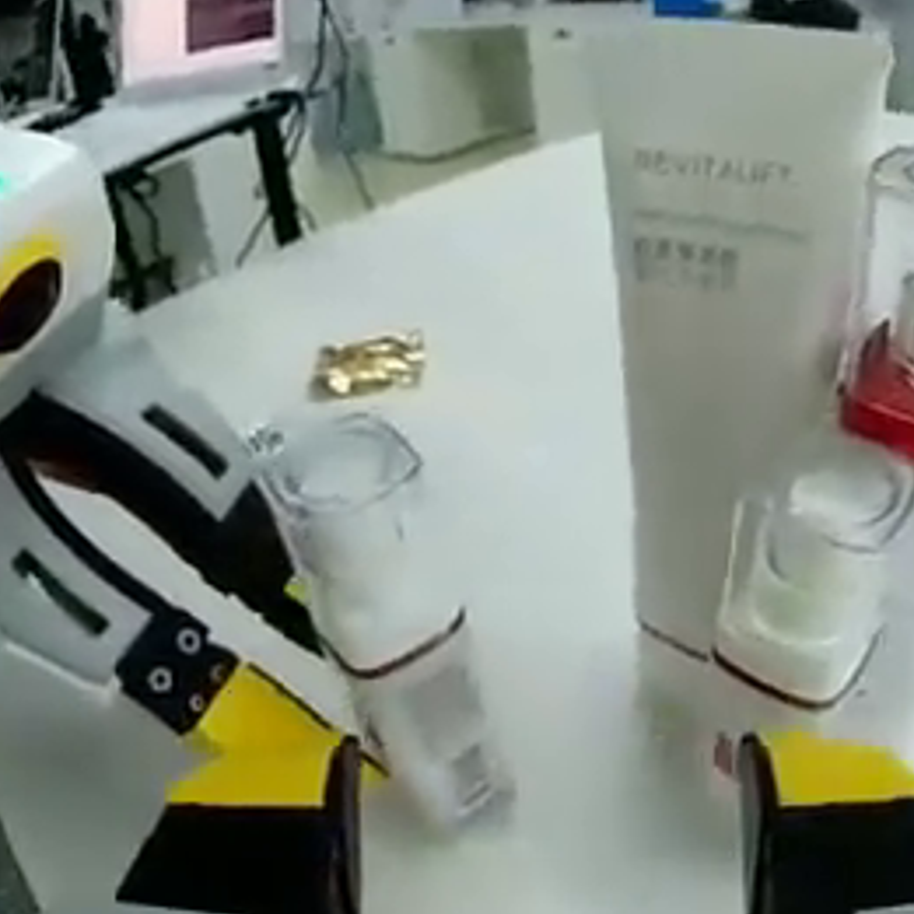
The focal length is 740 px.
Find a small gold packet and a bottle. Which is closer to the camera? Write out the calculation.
Small gold packet: pixel (390, 358), depth ≈ 42.0 cm
Bottle: pixel (341, 478), depth ≈ 12.4 cm
Compare the depths: 12.4 < 42.0
Closer to the camera: bottle
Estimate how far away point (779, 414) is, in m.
0.145
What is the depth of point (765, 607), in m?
0.123
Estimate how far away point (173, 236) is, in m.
1.870
